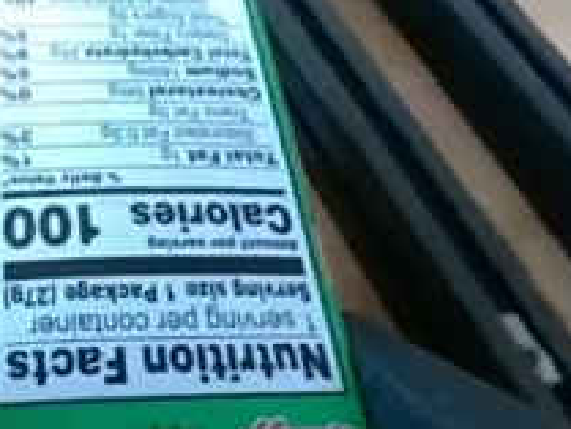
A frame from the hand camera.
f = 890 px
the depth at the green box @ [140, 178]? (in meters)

0.105 m.

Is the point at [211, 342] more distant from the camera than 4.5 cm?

Yes.

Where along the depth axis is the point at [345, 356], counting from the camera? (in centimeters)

9.7 cm.

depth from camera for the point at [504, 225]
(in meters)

0.223 m.

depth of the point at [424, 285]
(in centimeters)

19.1 cm.

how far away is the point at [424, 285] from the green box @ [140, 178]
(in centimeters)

9.9 cm.

